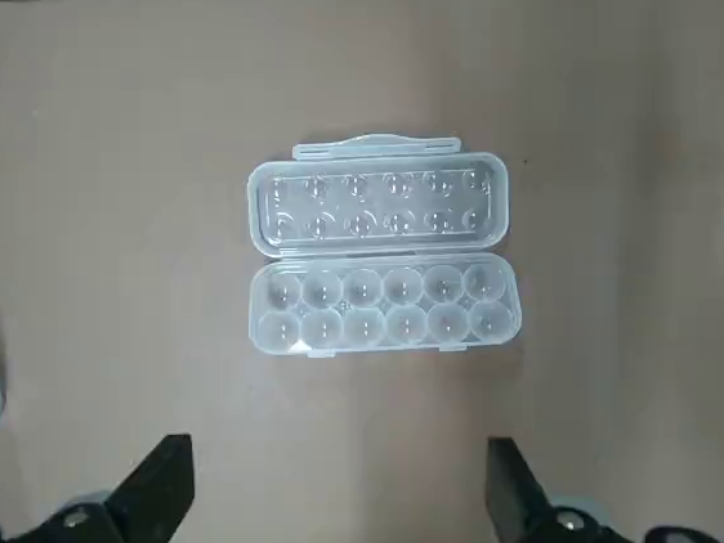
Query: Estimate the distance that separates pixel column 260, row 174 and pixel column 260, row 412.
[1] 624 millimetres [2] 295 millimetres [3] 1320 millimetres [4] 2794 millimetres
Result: [2]
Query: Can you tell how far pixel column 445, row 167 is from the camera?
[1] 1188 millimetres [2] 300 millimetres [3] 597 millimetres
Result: [3]
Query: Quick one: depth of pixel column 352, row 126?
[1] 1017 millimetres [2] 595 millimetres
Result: [2]
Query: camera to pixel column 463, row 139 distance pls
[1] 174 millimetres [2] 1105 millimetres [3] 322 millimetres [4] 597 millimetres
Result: [4]
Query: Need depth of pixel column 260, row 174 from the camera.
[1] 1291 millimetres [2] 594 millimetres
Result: [2]
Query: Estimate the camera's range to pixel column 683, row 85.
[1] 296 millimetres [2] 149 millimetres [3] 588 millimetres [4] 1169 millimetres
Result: [3]
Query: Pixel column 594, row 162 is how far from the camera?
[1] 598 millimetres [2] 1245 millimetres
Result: [1]
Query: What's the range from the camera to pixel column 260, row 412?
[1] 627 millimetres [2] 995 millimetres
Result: [1]
